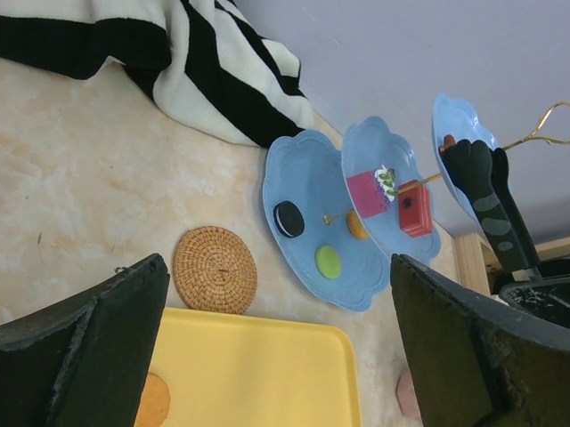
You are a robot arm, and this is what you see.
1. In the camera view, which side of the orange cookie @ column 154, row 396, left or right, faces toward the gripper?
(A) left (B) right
(B) right
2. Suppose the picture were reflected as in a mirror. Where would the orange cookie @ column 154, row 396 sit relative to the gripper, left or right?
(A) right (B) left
(A) right
